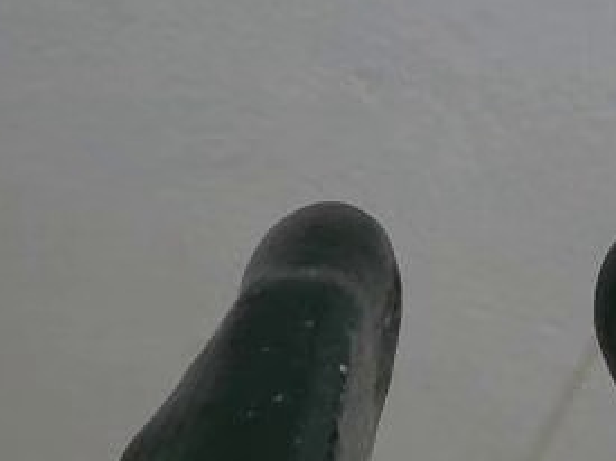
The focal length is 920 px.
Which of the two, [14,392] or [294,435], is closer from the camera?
[294,435]

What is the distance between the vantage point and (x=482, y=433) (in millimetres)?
511

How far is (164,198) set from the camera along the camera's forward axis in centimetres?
46.3

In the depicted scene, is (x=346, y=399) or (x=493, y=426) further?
(x=493, y=426)

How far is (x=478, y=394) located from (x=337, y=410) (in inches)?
17.58

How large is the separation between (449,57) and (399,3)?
3.3 cm

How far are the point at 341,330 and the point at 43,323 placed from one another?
18.41 inches

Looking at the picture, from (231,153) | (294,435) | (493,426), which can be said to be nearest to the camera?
(294,435)

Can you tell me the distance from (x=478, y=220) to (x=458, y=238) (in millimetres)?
14

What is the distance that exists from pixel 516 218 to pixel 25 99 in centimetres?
23.9

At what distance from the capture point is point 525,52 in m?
0.39

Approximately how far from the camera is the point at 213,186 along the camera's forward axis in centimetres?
45.5

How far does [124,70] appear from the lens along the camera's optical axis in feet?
1.41

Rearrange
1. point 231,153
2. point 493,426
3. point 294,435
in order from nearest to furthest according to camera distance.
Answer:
point 294,435
point 231,153
point 493,426

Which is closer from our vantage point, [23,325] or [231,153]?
[231,153]

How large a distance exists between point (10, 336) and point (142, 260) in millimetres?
96

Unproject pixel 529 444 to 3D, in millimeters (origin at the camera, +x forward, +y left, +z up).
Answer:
(510, -126, -121)

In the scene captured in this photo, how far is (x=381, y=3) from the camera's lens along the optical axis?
391 mm

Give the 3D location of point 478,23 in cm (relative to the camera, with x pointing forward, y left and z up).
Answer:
(38.9, -7.5, 9.1)

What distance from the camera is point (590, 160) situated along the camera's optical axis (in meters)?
0.42

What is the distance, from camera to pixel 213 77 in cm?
42.4

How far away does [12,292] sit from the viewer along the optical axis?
1.671 feet

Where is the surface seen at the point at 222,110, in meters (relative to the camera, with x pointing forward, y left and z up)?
(0.433, 0.038, 0.056)
